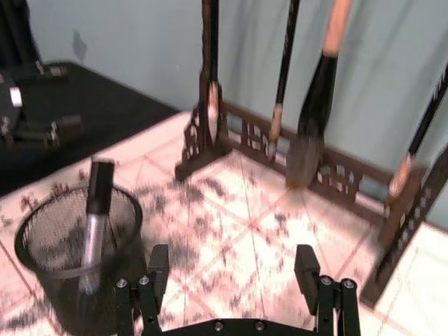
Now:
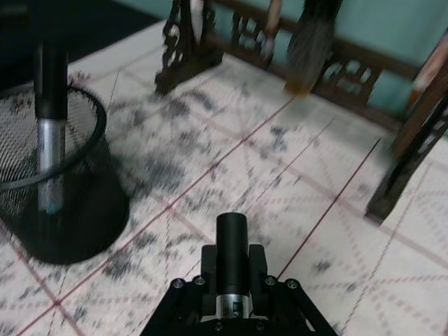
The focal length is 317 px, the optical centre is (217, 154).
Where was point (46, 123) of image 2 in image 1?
[93, 217]
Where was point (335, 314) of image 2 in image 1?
out of view
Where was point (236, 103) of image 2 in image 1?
[245, 191]
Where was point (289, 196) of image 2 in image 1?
[291, 280]
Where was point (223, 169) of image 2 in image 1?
[232, 253]
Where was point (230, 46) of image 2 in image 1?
[240, 145]
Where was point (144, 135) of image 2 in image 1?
[165, 219]
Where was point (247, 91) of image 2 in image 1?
[253, 180]
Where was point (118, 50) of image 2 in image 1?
[142, 140]
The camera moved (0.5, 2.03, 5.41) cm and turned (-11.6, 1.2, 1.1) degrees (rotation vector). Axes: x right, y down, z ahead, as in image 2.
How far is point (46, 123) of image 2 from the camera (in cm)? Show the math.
In image 1: (93, 217)
Lens distortion: small
With the camera's turn undone = (93, 217) rotated by (11.6, -1.2, -1.1) degrees = (88, 155)
Shift in x = 88 - 46 = 42 px
Pixels from centre = 88 - 217 = -129 px
Depth = (focal length * move right - pixels from centre * move ahead) / shift = (317 * 0.5 - (-129) * 5.41) / 42 = (158.5 - (-697.89)) / 42 = 856.39 / 42 = 20.4 cm
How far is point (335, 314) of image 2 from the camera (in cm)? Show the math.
In image 1: out of view, so can't triangulate
Depth by eye ≈ 20.3 cm
